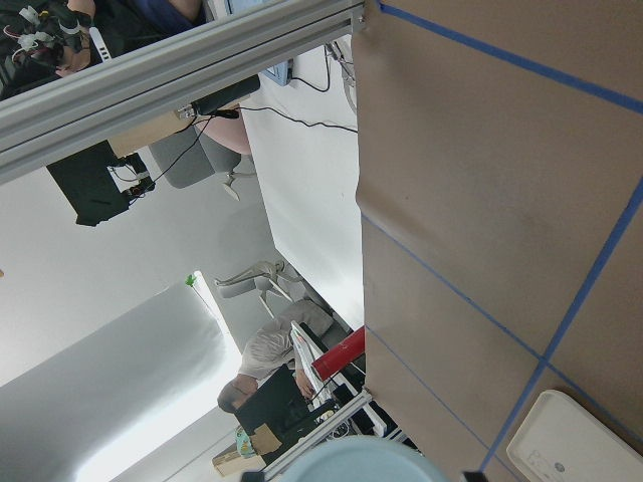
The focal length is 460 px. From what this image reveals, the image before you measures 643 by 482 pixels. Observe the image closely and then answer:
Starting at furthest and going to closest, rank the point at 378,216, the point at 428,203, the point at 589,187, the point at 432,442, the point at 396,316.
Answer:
the point at 432,442, the point at 396,316, the point at 378,216, the point at 428,203, the point at 589,187

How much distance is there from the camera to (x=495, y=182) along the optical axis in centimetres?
55.8

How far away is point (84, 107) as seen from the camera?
0.440 metres

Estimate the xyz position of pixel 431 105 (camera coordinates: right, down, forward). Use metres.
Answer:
(0.136, -0.167, 0.579)

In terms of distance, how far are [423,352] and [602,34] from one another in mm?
728

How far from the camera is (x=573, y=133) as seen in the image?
44.1 centimetres

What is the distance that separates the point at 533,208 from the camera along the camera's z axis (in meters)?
0.531

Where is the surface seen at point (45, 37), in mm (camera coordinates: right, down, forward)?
(-601, -439, 1004)

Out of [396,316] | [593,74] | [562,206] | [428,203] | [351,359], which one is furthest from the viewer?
[351,359]

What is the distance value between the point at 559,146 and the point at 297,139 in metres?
0.805

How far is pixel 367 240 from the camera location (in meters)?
0.923

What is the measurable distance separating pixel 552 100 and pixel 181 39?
37.3cm

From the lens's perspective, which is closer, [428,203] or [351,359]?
[428,203]

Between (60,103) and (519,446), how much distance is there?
0.878 m

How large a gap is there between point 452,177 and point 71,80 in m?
0.452

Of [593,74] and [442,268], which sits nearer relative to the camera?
[593,74]

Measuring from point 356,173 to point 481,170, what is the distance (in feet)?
1.618

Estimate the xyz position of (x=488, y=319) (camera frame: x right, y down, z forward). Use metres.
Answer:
(0.257, 0.125, 0.719)

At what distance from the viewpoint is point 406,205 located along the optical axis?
0.742 metres

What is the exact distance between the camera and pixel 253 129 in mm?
1402

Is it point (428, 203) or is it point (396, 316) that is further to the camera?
point (396, 316)

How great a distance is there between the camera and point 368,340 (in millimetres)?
1229

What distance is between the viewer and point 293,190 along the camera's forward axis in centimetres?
139.6
